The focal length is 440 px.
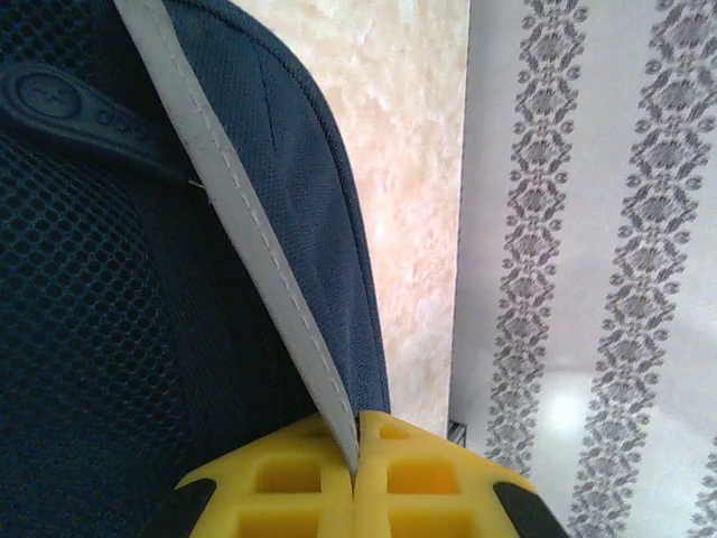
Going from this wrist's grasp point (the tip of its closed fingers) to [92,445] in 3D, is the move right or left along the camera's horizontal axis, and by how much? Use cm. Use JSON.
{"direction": "left", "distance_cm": 4.9}

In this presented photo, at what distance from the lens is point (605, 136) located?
1.649ft

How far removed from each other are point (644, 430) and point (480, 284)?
0.916 feet

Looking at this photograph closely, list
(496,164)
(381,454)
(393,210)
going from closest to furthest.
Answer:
(381,454)
(393,210)
(496,164)

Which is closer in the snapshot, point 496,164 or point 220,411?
point 220,411

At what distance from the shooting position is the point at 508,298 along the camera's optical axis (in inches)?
24.41

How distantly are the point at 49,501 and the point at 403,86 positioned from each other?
0.389m

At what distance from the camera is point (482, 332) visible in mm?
657

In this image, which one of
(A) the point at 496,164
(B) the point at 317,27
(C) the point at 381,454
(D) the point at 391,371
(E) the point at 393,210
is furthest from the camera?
(A) the point at 496,164

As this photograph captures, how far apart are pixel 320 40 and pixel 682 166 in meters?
0.417

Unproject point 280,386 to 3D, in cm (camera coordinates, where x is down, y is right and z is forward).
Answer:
(2.3, -1.4, 8.8)

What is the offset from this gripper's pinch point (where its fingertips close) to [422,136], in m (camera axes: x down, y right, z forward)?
(-0.169, 0.070, 0.342)

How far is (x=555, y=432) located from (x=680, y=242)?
0.311 m

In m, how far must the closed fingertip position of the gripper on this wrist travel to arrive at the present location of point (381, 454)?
0.023

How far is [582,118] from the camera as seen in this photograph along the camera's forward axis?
0.511 m

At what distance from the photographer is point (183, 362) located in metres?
0.088

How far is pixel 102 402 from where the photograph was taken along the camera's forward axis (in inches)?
3.29

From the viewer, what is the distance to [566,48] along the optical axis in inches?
19.75

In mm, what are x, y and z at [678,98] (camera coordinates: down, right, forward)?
(-183, 343, 456)

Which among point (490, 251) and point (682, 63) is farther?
point (490, 251)

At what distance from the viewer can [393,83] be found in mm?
377

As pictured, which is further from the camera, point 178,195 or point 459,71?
point 459,71

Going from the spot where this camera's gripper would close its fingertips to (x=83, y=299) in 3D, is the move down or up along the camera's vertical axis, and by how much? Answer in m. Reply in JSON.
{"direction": "up", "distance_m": 0.029}

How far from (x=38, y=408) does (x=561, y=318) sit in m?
0.611

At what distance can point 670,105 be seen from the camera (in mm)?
462

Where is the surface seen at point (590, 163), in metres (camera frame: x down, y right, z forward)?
(-0.130, 0.284, 0.518)
